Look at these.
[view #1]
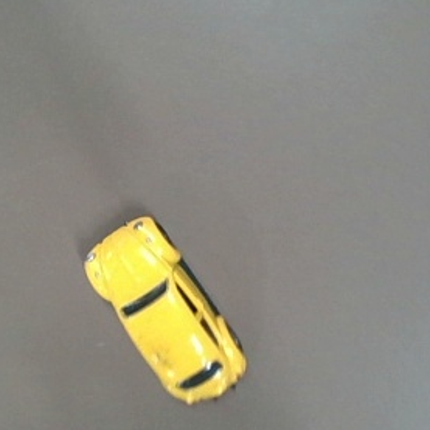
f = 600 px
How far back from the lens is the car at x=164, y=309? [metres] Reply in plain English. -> 0.302 metres, roughly.
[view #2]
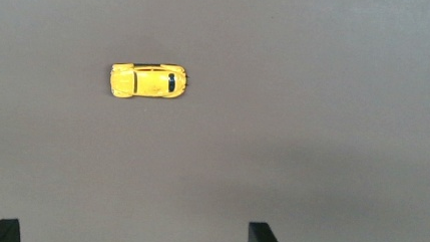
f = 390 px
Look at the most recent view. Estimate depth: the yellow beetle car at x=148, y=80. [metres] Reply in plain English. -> Roughly 0.528 metres.
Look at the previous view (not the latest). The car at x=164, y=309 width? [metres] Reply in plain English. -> Close to 0.045 metres.
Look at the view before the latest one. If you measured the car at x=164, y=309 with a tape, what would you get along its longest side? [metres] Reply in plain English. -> About 0.103 metres.
